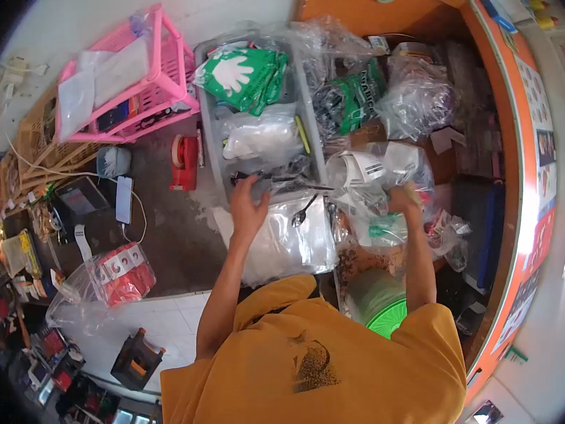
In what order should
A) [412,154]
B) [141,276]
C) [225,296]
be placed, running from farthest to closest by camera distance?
1. [141,276]
2. [412,154]
3. [225,296]

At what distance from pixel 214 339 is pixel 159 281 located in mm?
437

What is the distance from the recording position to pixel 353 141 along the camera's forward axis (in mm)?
628

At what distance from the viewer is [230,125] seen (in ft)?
1.850

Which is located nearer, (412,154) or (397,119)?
(397,119)

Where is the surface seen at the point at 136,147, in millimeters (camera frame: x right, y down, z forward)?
(-490, -213, 586)

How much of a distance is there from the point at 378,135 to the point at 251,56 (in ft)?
1.536

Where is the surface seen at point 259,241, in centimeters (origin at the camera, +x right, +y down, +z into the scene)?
(-6.8, 9.0, 65.1)

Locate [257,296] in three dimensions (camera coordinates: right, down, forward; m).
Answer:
(-0.068, 0.224, 0.548)

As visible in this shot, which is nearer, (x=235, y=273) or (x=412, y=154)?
(x=235, y=273)

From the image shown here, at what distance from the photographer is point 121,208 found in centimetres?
60.2

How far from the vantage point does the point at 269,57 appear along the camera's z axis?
0.471 m

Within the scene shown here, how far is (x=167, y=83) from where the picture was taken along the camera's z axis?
305 millimetres

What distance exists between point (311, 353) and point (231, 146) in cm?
54.2

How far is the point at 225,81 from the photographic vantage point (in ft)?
1.555

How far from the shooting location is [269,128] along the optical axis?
1.961 feet

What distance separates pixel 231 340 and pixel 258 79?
589 millimetres

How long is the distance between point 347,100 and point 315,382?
570mm

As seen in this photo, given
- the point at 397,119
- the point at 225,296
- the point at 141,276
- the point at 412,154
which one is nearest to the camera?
the point at 225,296

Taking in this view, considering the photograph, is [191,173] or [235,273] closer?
[235,273]

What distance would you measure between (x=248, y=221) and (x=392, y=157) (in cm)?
43.6

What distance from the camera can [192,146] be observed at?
0.584m

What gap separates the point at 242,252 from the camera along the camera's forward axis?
441 millimetres
